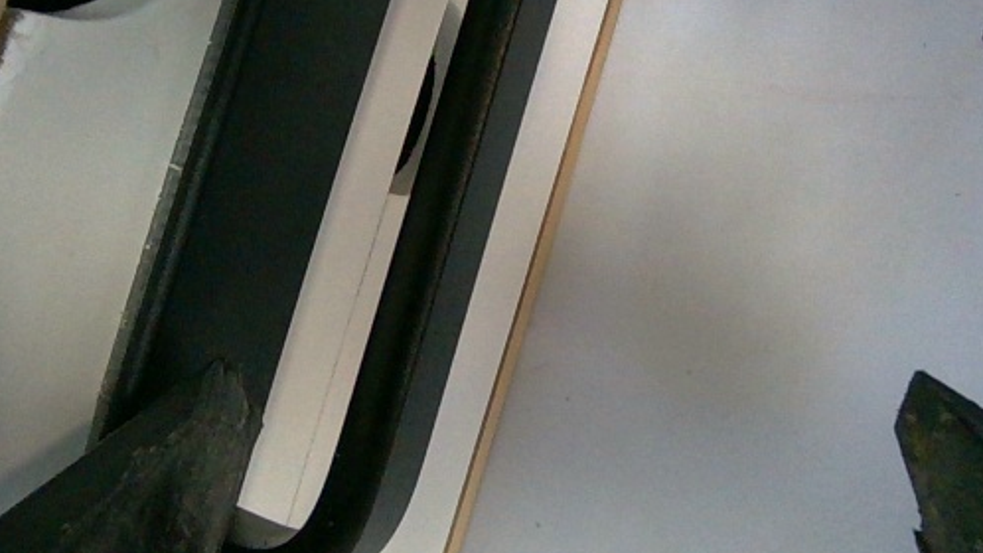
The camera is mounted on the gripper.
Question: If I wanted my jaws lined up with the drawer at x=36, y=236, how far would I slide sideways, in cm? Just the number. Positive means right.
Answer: -5.6

